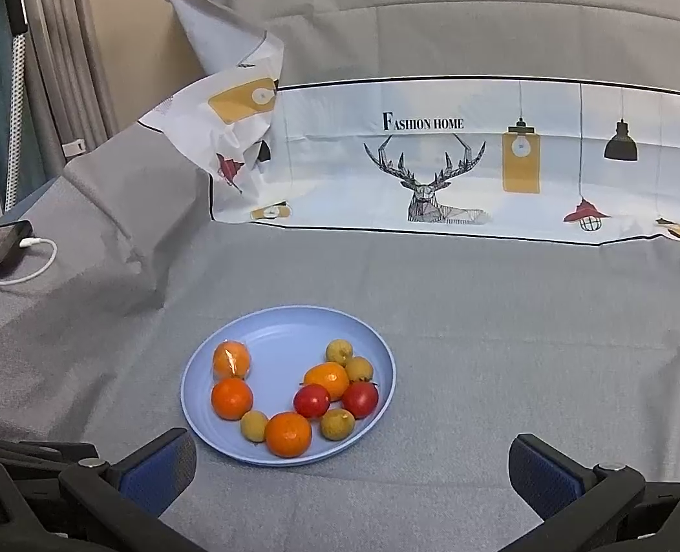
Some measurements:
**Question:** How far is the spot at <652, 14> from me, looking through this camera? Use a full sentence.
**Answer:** Seen from the camera, the spot at <652, 14> lies at a depth of 0.552 m.

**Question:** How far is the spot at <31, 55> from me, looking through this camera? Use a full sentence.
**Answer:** Seen from the camera, the spot at <31, 55> lies at a depth of 0.716 m.

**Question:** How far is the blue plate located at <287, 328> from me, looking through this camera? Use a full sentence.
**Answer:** Seen from the camera, the blue plate located at <287, 328> lies at a depth of 0.498 m.

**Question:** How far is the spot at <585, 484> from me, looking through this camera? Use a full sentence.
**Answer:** Seen from the camera, the spot at <585, 484> lies at a depth of 0.082 m.

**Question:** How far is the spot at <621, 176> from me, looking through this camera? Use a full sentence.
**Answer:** Seen from the camera, the spot at <621, 176> lies at a depth of 0.663 m.

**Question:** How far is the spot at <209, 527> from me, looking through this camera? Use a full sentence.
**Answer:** Seen from the camera, the spot at <209, 527> lies at a depth of 0.325 m.

